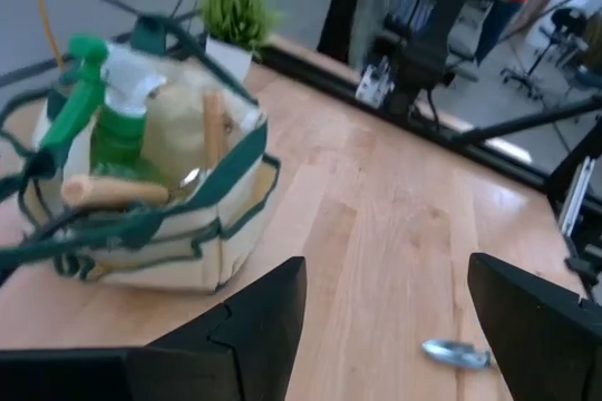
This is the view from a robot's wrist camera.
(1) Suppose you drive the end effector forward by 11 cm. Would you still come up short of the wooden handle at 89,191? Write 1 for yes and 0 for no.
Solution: 0
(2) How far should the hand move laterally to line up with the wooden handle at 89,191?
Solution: left by 14.3 cm
